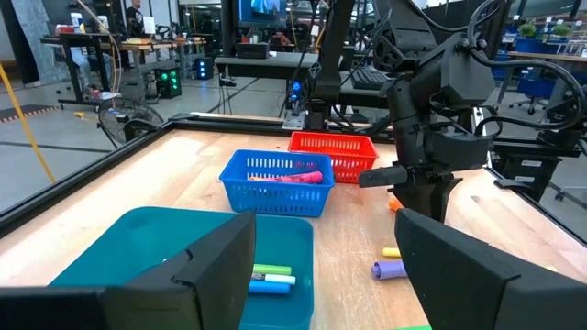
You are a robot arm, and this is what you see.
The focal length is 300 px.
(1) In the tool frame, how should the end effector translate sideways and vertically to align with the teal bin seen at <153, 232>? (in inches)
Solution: 6.2 inches to the left, then 4.3 inches down.
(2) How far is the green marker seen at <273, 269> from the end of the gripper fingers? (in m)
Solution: 0.202 meters.
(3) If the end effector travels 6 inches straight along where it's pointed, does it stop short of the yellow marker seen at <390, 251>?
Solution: Yes.
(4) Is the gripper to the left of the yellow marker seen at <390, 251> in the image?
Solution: Yes.
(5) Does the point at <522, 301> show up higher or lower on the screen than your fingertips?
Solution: Lower.
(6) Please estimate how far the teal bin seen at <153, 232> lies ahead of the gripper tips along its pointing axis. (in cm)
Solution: 16.5 centimeters.
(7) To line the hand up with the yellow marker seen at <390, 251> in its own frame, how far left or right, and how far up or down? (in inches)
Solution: 4.0 inches to the right, then 6.2 inches down.
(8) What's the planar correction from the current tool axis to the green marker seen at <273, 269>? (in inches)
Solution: 1.3 inches to the left, then 5.5 inches down.
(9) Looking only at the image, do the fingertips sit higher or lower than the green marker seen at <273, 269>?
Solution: Higher.
